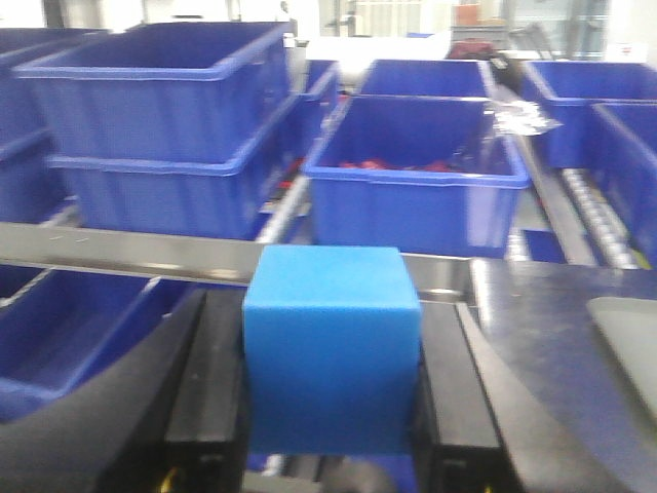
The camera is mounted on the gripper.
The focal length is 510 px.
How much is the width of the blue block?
about 3.3 centimeters

